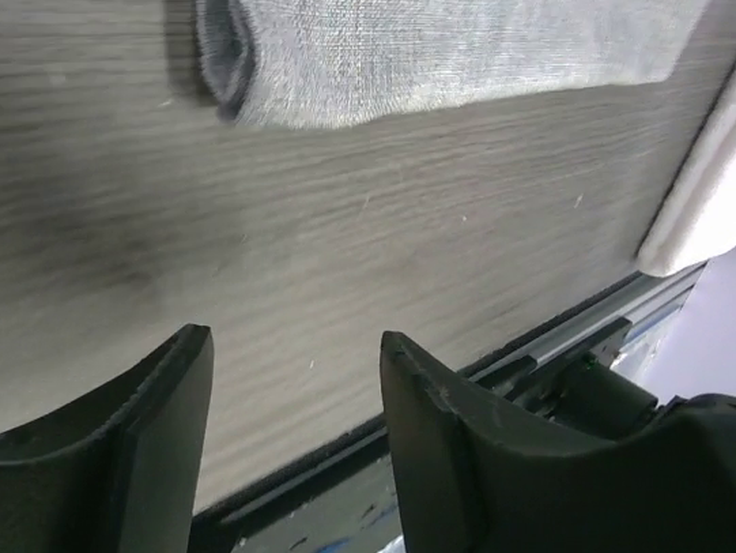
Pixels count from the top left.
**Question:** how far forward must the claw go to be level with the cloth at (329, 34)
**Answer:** 0.055 m

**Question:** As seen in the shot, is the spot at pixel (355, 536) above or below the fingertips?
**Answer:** below

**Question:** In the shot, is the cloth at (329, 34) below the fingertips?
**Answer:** no

